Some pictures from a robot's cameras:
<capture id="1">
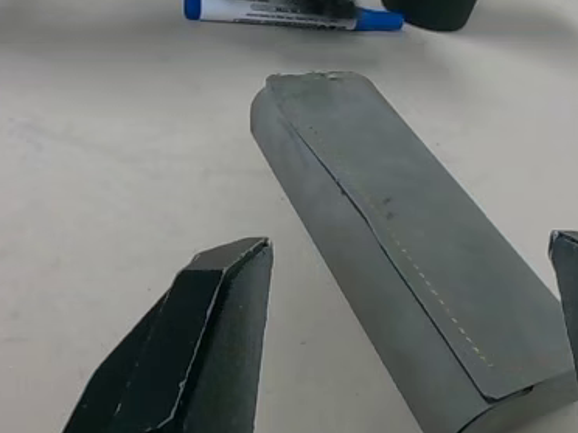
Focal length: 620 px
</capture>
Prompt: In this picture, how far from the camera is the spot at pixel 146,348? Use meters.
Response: 0.070

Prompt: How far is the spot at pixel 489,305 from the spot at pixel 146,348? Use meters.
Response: 0.116

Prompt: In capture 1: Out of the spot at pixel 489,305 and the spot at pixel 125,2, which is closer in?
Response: spot at pixel 489,305

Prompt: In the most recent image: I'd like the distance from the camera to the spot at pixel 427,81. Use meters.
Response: 0.312

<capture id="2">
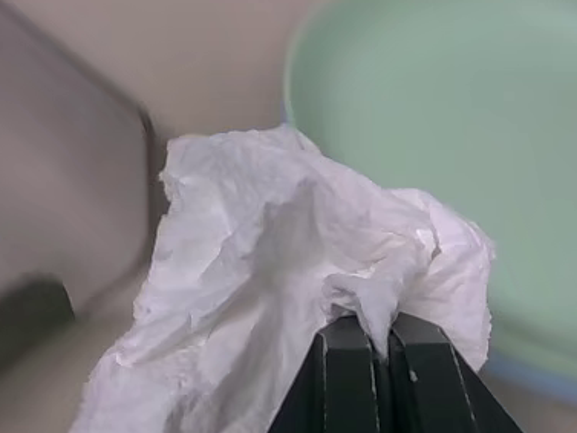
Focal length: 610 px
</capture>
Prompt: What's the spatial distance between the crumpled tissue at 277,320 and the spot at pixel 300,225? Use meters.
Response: 0.017

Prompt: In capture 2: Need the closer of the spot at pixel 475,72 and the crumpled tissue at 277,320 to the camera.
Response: crumpled tissue at 277,320

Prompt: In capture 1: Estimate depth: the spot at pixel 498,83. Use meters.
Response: 0.326

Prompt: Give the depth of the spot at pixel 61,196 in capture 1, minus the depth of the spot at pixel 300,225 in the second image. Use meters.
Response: 0.098

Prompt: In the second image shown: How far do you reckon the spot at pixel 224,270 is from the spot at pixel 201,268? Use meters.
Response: 0.004

